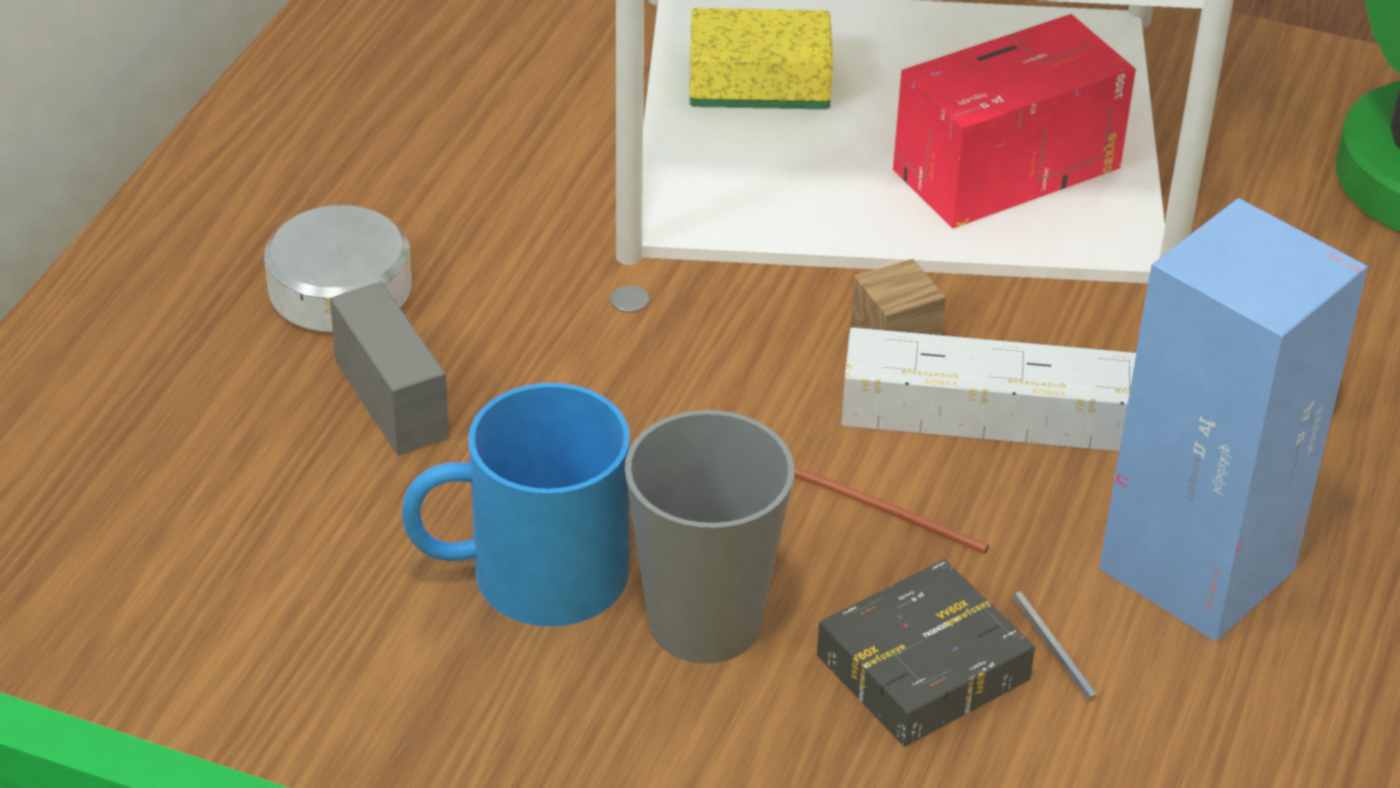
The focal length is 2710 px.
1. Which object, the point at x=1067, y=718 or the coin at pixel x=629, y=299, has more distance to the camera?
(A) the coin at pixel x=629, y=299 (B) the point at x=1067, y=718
A
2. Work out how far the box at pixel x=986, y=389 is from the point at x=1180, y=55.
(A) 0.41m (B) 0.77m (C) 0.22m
A
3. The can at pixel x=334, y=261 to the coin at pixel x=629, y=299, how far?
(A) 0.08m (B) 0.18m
B
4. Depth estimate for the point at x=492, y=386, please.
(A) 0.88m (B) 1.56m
B
